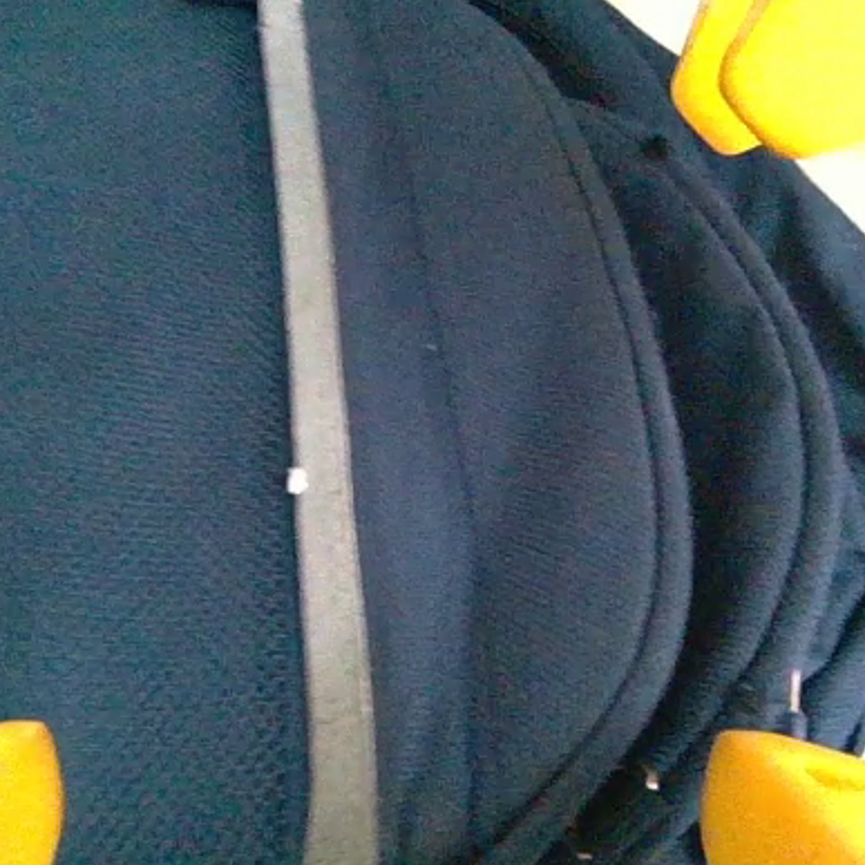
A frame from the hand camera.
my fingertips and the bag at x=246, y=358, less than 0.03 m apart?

No

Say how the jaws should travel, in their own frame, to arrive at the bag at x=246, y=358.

Left: 0.022 m; up: 0.023 m; forward: 0.067 m

